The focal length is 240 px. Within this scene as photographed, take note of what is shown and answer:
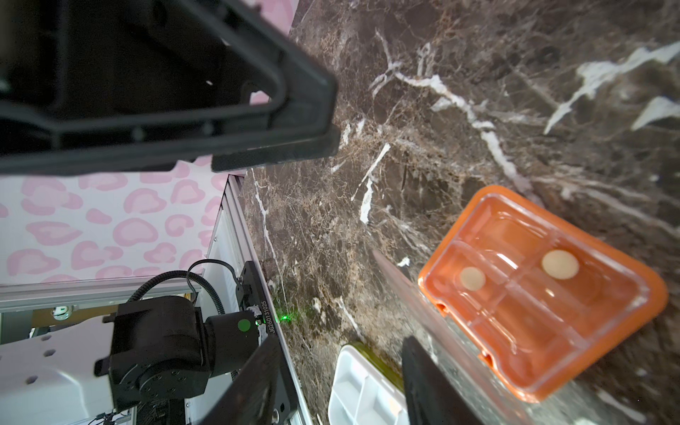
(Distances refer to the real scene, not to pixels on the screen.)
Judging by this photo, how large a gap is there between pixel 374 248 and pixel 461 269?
0.237 feet

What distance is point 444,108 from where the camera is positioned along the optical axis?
0.505 feet

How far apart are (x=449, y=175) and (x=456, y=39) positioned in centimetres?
8.2

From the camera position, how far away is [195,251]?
58.0 centimetres

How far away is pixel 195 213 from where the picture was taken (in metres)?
0.53

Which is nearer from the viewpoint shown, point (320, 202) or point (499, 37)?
point (499, 37)

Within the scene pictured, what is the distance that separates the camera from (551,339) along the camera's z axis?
0.10 meters

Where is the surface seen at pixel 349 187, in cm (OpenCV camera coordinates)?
(1.1, -2.2, 21.6)

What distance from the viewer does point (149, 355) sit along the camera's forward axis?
21.6 centimetres

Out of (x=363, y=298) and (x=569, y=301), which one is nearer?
(x=569, y=301)

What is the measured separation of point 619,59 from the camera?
0.10 m

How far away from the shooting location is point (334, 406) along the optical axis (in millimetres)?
185

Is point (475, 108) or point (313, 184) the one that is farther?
point (313, 184)

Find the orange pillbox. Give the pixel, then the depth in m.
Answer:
[544,294], 0.100 m

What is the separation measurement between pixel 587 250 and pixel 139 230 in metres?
0.64

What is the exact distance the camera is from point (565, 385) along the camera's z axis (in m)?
0.10

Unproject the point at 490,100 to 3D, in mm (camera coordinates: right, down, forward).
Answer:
(86, -59, 133)

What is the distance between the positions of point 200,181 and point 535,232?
539 mm
